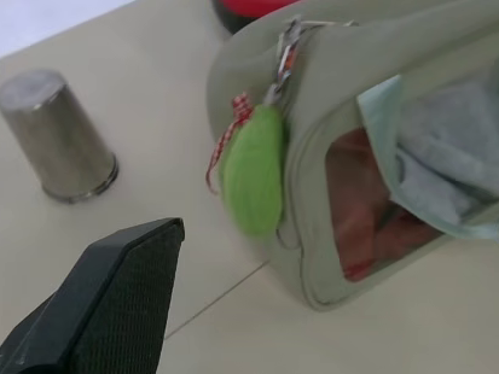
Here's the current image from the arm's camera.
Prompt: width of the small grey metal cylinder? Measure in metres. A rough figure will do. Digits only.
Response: 0.05

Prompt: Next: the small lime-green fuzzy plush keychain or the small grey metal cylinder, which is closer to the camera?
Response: small lime-green fuzzy plush keychain

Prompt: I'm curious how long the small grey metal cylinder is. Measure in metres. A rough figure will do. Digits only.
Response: 0.10

